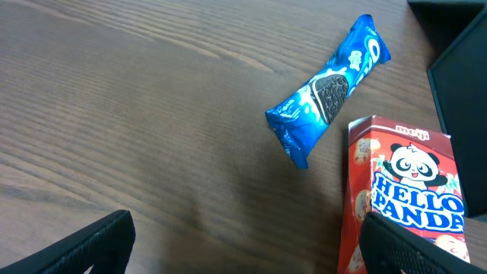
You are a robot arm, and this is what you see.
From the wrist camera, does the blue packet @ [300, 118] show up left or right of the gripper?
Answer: right
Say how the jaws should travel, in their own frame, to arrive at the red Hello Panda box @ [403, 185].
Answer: right: 10.2 centimeters, down: 2.4 centimeters, forward: 5.7 centimeters
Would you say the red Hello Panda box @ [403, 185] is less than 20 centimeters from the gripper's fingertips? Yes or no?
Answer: yes
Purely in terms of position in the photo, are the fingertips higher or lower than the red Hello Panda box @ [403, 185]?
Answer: lower
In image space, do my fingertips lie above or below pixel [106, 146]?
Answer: below
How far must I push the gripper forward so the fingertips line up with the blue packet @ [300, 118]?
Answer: approximately 10.1 centimeters
